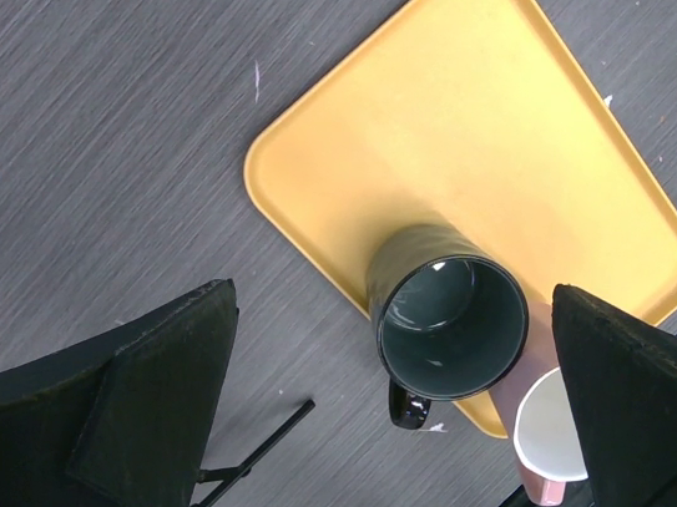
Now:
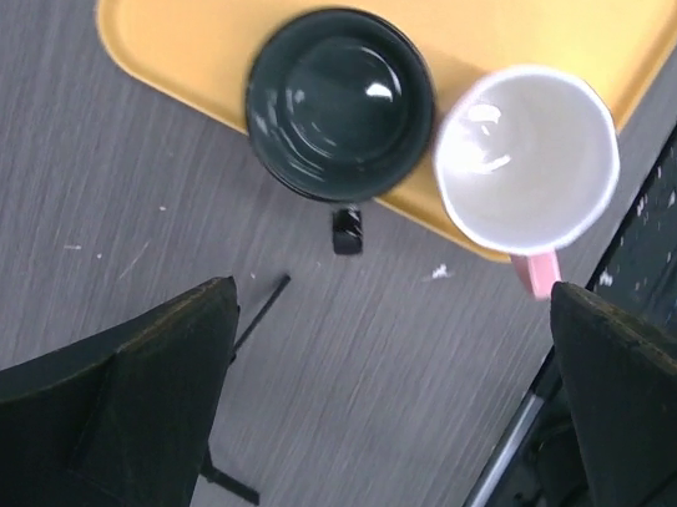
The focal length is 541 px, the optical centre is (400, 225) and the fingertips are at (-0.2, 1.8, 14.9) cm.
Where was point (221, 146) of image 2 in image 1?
[300, 280]
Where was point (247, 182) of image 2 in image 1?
[309, 315]
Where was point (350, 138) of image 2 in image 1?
[417, 313]
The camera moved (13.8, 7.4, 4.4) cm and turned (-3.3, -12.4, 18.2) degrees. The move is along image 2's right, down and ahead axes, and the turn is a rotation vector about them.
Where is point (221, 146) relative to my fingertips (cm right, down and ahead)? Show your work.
Same point in image 1: (300, 280)
Lens distortion: small
With the camera's turn undone = (300, 280) rotated by (3.3, 12.4, -18.2) degrees = (433, 258)
Parallax in x = 433 - 221 = 212 px
Pixels from centre = 433 - 400 = 33 px
Depth = (focal length * move right - pixels from centre * move ahead) / parallax = (541 * 13.8 - 33 * 4.4) / 212 = (7465.8 - 145.2) / 212 = 7320.6 / 212 = 34.5 cm
Right of the camera = (x - centre x) * depth / focal length = (221 - 400) * 34.5 / 541 = -11.4 cm
Down from the camera = (y - centre y) * depth / focal length = (146 - 225) * 34.5 / 541 = -5.0 cm
From the fingertips = (right, down, depth) - fingertips = (-11.4, -5.0, 34.5) - (-0.2, 1.8, 14.9) = (-11.2, -6.8, 19.6) cm
Between the fingers? no
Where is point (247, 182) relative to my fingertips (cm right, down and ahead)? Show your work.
Same point in image 1: (309, 315)
Lens distortion: small
With the camera's turn undone = (309, 315) rotated by (3.3, 12.4, -18.2) degrees = (453, 288)
Parallax in x = 453 - 247 = 206 px
Pixels from centre = 453 - 400 = 53 px
Depth = (focal length * move right - pixels from centre * move ahead) / parallax = (541 * 13.8 - 53 * 4.4) / 206 = (7465.8 - 233.2) / 206 = 7232.6 / 206 = 35.1 cm
Right of the camera = (x - centre x) * depth / focal length = (247 - 400) * 35.1 / 541 = -9.9 cm
Down from the camera = (y - centre y) * depth / focal length = (182 - 225) * 35.1 / 541 = -2.8 cm
From the fingertips = (right, down, depth) - fingertips = (-9.9, -2.8, 35.1) - (-0.2, 1.8, 14.9) = (-9.7, -4.6, 20.2) cm
Between the fingers? no
